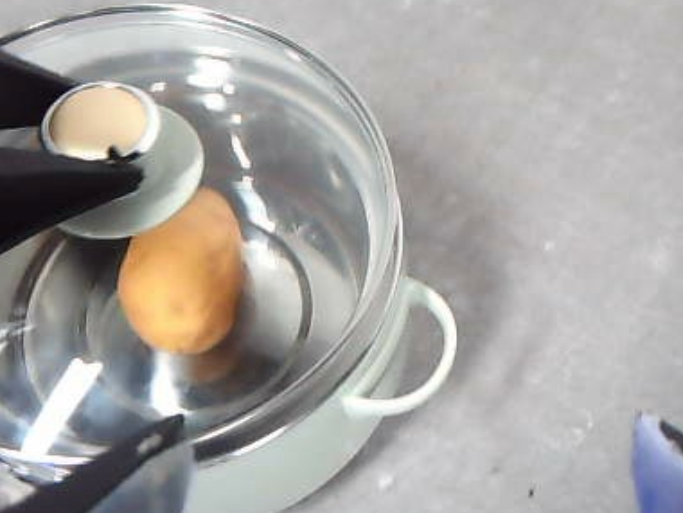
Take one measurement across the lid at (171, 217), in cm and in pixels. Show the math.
Real span ≈ 23.8 cm
Endpoints: (32, 461), (276, 35)
Span in pixels = √((276 − 32)² + (461 − 35)²) = 491 px
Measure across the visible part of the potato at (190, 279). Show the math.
Real span ≈ 7.1 cm
Endpoints: (130, 323), (240, 243)
Span in pixels = √((240 − 130)² + (323 − 243)²) = 136 px
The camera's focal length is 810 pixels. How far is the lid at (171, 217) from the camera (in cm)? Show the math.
Distance = focal length × real span / span in pixels = 810 × 23.8 / 491 = 39.3 cm
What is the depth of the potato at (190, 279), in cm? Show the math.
Distance = focal length × real span / span in pixels = 810 × 7.1 / 136 = 42.3 cm
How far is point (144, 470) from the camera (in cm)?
9.7
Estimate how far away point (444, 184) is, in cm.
57.3
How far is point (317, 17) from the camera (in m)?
0.641
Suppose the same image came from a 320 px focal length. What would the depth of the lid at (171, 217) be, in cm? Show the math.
Distance = focal length × real span / span in pixels = 320 × 23.8 / 491 = 15.5 cm
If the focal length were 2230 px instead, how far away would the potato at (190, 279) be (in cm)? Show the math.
Distance = focal length × real span / span in pixels = 2230 × 7.1 / 136 = 116.4 cm
